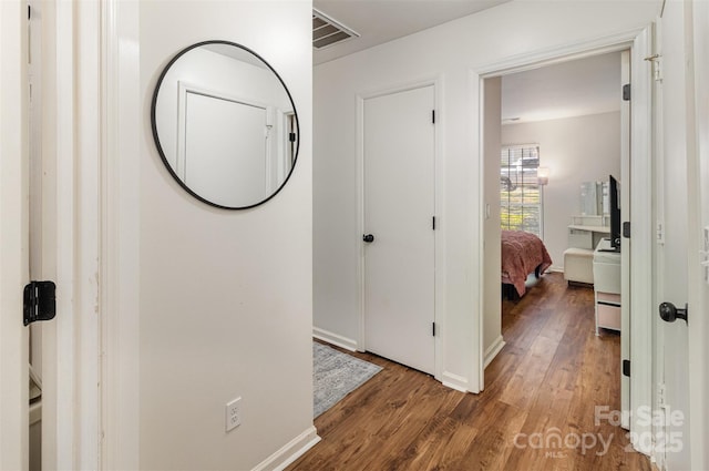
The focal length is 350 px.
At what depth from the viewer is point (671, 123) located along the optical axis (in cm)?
126

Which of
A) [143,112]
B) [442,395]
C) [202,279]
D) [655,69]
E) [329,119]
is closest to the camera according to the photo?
[143,112]

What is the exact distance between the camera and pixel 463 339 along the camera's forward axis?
2.36 meters

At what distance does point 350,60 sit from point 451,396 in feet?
8.58

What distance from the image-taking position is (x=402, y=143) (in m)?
2.59

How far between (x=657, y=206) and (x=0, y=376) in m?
2.42

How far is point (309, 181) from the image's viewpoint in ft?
5.77

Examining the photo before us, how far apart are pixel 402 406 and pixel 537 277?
405cm

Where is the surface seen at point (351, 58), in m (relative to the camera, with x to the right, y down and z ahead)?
(-0.02, -1.43, 2.86)

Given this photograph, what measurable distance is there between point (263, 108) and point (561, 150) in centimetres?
603

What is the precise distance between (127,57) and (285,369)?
1.36 meters

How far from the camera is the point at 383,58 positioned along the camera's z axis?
8.75 feet

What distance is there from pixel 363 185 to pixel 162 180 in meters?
1.82

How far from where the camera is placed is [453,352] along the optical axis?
7.93 ft

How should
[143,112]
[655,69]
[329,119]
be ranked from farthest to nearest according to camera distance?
[329,119], [655,69], [143,112]

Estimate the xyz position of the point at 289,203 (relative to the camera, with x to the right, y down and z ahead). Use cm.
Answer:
(-30, -15, 165)

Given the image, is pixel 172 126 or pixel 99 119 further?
pixel 172 126

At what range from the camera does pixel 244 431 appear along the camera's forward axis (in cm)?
149

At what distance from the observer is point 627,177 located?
1844mm

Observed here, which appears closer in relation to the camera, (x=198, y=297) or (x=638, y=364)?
(x=198, y=297)

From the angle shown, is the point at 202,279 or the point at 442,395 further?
the point at 442,395

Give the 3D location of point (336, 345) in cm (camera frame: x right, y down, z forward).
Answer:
(-16, 96, 308)

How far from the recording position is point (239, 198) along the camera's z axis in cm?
142
